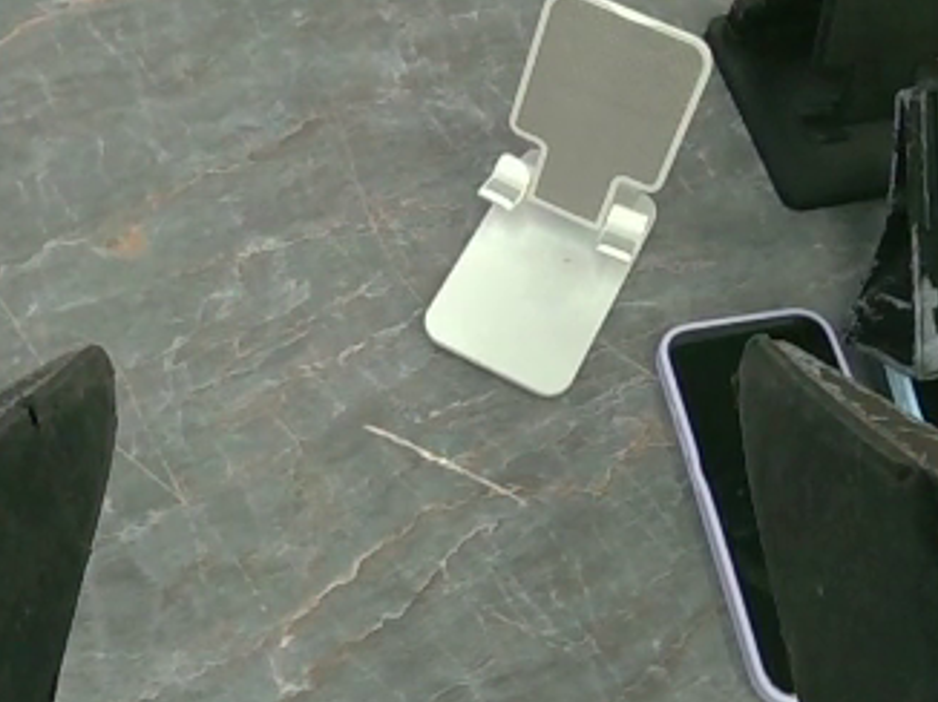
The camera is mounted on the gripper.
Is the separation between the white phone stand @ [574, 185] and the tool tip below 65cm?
yes
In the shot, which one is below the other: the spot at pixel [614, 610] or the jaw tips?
the spot at pixel [614, 610]
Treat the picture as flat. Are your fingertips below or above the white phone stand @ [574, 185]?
below
